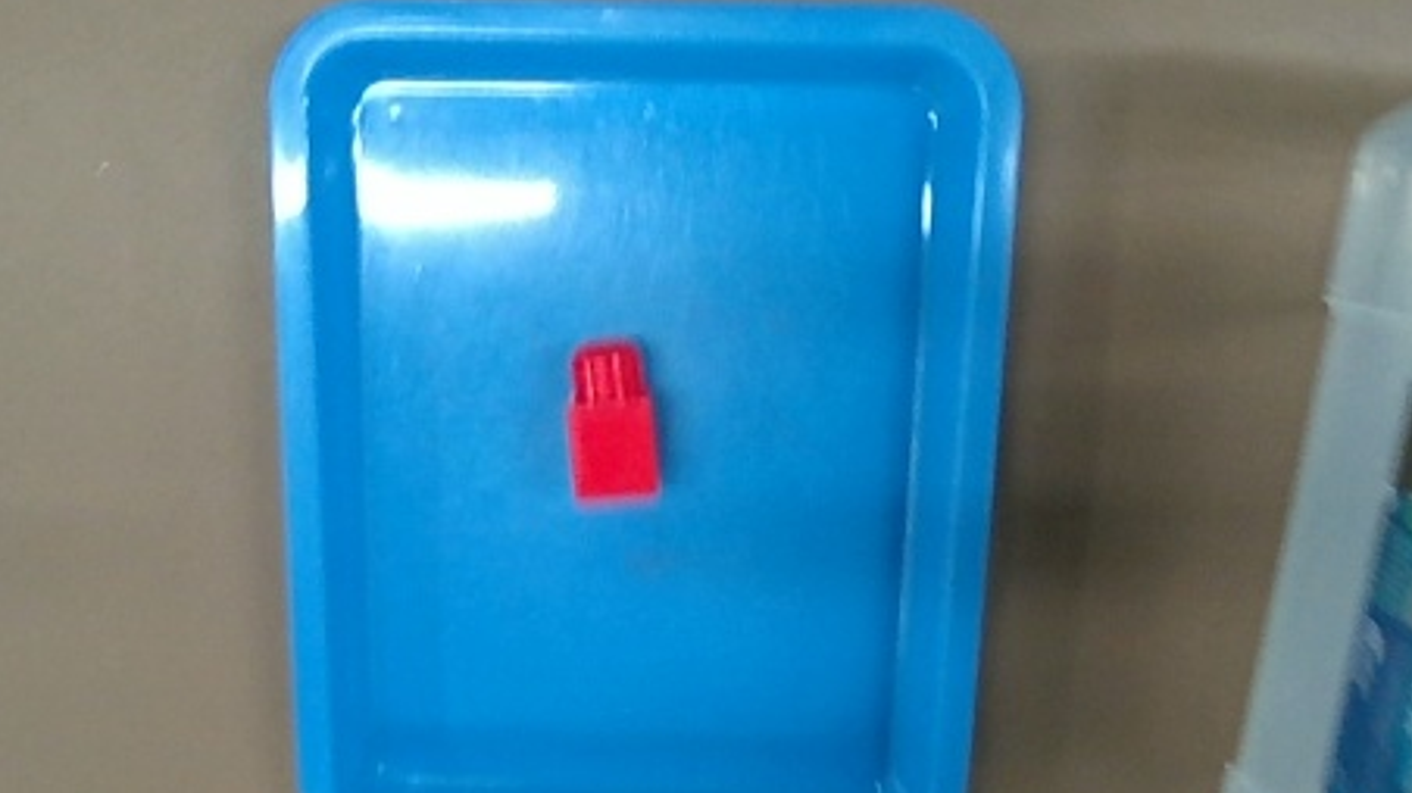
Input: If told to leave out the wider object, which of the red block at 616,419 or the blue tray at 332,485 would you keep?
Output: the red block
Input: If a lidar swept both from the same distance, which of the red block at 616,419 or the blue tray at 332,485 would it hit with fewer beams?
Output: the red block
